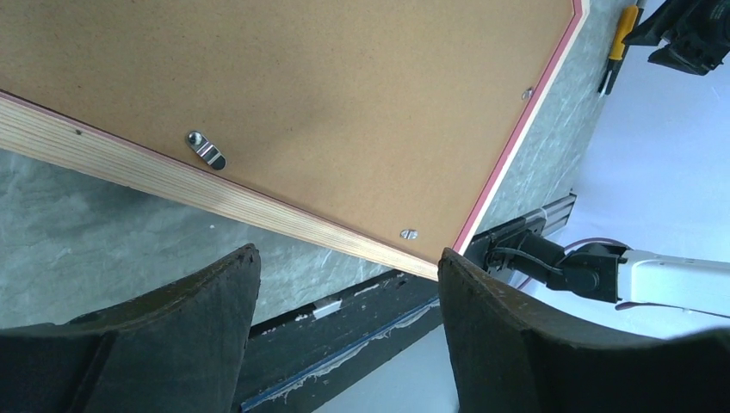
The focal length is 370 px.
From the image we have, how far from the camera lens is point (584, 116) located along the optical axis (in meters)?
0.607

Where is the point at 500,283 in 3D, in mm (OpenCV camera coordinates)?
(39, 21, 105)

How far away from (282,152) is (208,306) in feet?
0.377

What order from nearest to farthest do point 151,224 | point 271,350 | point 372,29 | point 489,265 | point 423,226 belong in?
1. point 151,224
2. point 372,29
3. point 271,350
4. point 423,226
5. point 489,265

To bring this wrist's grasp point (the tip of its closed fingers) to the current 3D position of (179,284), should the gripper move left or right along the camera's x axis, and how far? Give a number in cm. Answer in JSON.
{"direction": "left", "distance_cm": 4.4}

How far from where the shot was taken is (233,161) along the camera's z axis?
180mm

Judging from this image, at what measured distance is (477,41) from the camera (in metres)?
0.287

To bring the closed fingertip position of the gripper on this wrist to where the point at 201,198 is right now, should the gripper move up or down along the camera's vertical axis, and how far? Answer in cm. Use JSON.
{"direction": "up", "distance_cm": 2.2}

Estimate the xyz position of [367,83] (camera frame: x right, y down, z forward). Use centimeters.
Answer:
(0.2, -7.5, 22.2)

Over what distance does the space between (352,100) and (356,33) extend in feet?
0.118

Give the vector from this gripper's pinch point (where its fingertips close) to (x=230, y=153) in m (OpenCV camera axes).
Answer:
(-0.058, -0.044, 0.028)

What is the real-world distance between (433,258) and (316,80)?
24.0cm

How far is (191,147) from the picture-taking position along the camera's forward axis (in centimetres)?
16.3

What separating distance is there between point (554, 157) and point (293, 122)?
1.671ft

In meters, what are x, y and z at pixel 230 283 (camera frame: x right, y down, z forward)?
(-0.041, 0.023, 0.114)

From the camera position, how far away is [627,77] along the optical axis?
2.229 feet

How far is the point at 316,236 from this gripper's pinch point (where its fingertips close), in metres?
0.083

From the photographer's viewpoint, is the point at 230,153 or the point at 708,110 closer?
the point at 230,153

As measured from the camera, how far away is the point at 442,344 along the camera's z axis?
51.2cm

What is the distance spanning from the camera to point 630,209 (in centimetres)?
70.8

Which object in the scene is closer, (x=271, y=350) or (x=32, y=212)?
(x=32, y=212)

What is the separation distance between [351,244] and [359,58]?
120 millimetres

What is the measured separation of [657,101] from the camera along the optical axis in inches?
25.79

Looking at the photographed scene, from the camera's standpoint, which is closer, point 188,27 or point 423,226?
point 188,27

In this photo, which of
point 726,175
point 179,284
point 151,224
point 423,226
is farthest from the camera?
point 726,175

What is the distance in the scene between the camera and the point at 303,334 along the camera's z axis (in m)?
0.291

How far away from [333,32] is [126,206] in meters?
0.130
